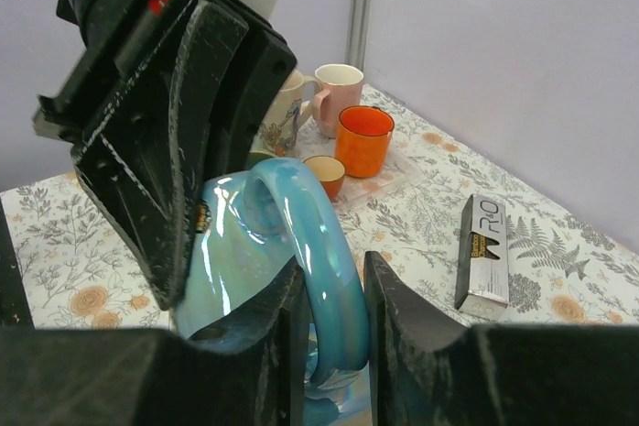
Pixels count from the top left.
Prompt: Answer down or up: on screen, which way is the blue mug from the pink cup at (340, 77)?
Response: down

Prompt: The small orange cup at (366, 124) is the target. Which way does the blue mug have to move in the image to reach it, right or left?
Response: right

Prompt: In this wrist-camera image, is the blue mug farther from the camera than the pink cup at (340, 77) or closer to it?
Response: closer

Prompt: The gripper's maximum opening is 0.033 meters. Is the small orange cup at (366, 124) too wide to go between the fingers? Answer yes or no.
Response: Yes.

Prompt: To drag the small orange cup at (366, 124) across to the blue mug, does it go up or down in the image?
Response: down

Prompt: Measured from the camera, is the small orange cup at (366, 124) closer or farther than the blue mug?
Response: farther

